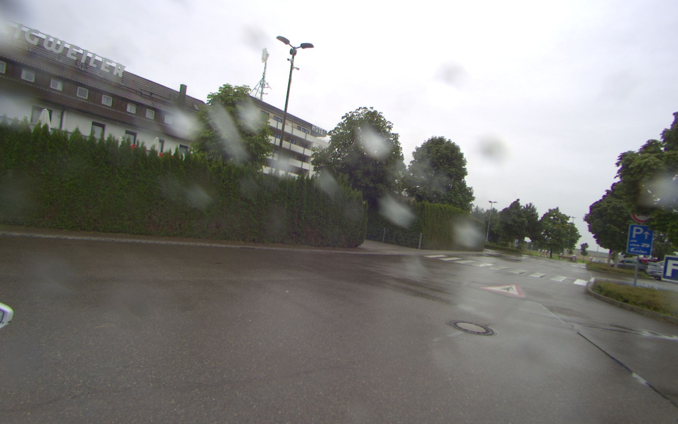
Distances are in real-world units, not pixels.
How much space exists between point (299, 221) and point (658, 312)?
11874mm

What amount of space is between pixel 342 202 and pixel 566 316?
10.3 metres

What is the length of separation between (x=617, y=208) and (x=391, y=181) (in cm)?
1812

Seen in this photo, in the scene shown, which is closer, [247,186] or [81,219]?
[81,219]

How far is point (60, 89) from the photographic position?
28029mm

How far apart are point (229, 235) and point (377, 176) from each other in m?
12.2

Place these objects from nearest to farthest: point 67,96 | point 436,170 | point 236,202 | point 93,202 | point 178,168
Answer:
point 93,202 → point 178,168 → point 236,202 → point 67,96 → point 436,170

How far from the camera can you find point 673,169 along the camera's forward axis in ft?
31.0

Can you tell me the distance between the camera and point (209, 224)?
1286 cm

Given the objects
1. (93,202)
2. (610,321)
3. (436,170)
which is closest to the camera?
(610,321)

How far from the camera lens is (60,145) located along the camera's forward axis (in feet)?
33.0

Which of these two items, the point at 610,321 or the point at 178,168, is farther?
the point at 178,168

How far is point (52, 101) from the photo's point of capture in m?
26.7

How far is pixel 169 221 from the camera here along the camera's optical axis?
12.1m

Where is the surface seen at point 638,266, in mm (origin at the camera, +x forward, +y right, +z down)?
(26296, 22523, 3245)

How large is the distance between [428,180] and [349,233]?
75.7 ft

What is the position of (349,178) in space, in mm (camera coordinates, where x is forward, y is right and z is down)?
(22003, 534, -2625)

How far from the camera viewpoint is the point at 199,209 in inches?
497

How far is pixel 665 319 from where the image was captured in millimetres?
8581

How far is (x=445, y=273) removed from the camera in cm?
1245

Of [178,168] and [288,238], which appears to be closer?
[178,168]

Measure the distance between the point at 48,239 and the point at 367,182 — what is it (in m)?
16.5

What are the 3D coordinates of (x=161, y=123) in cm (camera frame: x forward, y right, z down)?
(3446, -1771, -930)
